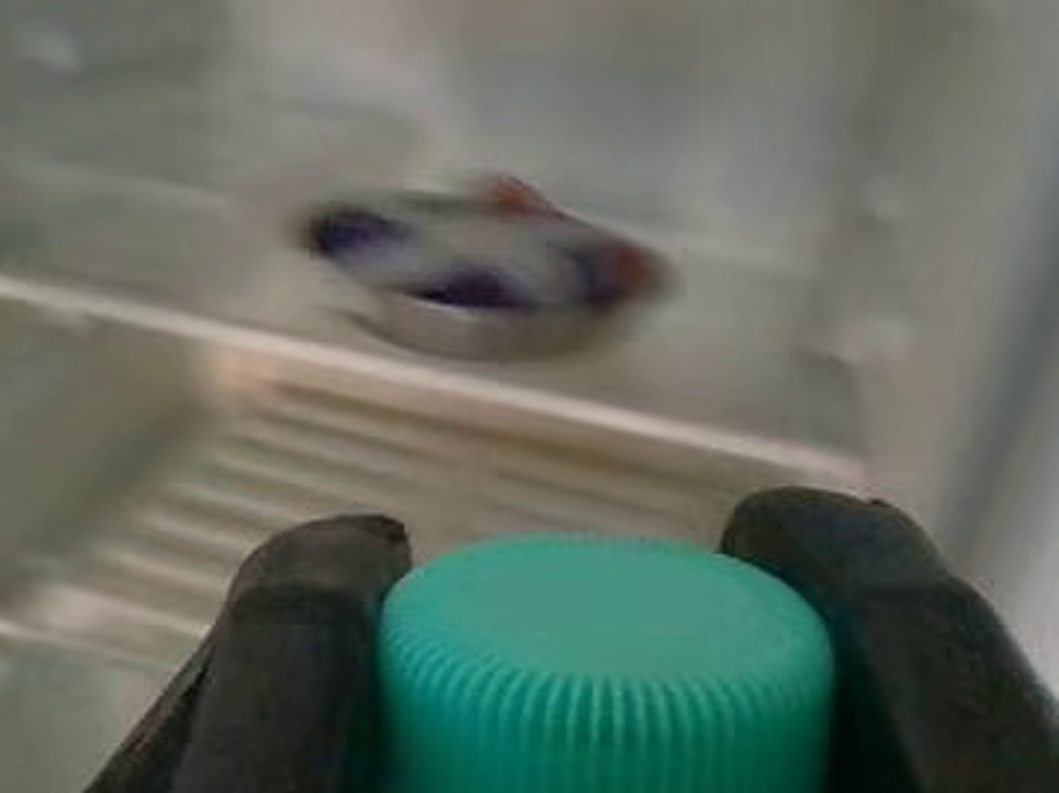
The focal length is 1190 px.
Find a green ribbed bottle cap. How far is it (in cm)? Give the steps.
Location: (606, 703)
Opposite edges: (387, 733), (823, 757)
Size in pixels = √((823 − 387)² + (757 − 733)²) = 437 px
Actual size ≈ 2.7 cm
Distance = focal length × actual size / size in pixels = 1190 × 2.7 / 437 = 7.4 cm
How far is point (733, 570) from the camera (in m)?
0.08
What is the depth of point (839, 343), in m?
0.52
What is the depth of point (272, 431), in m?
0.76
